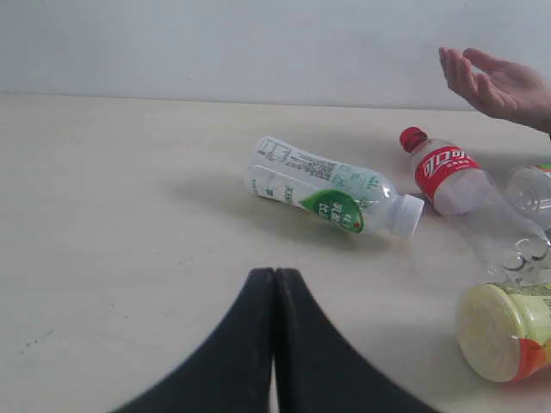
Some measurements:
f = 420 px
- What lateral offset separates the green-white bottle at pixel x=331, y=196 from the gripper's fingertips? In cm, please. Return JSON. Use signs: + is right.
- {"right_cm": 5}
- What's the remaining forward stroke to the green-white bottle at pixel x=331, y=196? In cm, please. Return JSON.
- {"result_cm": 27}
